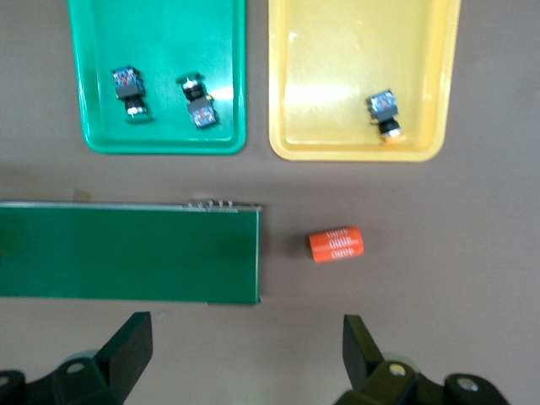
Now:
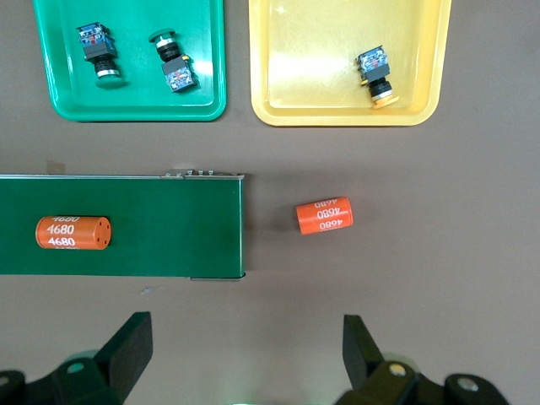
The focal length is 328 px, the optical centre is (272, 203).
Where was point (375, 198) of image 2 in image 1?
[384, 228]
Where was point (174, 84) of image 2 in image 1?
[197, 121]
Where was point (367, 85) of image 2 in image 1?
[376, 124]
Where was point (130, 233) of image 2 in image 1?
[152, 259]
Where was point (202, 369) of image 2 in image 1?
[213, 393]
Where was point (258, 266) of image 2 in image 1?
[271, 291]
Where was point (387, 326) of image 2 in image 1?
[396, 351]
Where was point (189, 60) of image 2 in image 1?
[212, 99]
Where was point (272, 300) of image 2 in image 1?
[284, 325]
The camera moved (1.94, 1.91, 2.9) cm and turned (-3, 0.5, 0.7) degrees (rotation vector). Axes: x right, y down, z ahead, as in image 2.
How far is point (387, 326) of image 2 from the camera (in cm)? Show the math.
In image 1: (396, 351)
Lens distortion: small
Corrected for the turn = (396, 351) rotated by (3, -0.5, -0.7) degrees = (392, 329)
Parallax in x = 392 - 387 = 5 px, too small to triangulate
Depth ~ 59.4 cm
